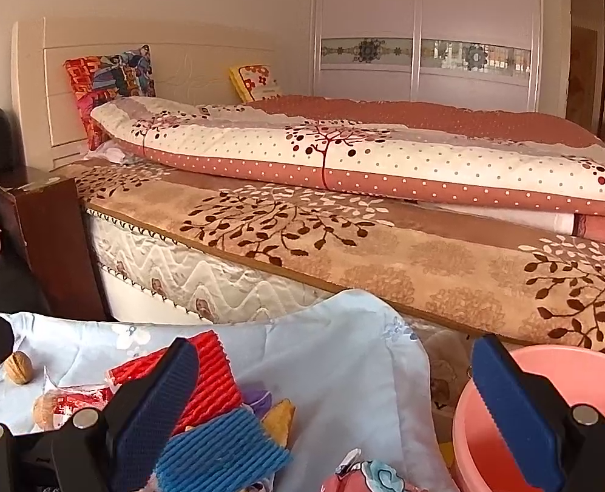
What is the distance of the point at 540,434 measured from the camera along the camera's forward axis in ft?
0.212

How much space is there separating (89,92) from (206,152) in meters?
0.728

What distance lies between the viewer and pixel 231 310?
26.85 inches

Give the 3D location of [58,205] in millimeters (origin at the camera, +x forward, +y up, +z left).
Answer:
(787, 96, 612)

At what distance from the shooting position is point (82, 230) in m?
0.864

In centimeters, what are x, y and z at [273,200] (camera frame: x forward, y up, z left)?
(74.4, 9.0, 5.9)

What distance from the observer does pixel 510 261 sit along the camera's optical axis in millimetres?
489

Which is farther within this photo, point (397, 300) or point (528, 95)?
point (528, 95)

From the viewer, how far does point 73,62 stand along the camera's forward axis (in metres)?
1.125

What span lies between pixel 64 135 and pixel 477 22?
2.542 metres

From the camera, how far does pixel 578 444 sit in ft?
0.187

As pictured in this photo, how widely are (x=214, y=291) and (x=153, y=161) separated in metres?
0.564

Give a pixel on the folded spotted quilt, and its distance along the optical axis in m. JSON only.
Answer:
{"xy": [402, 167], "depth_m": 0.668}

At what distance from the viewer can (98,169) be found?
1080mm

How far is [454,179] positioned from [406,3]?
238.8cm

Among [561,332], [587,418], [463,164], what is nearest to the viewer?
[587,418]

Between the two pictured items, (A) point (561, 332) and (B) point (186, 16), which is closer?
(A) point (561, 332)

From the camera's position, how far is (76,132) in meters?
1.239
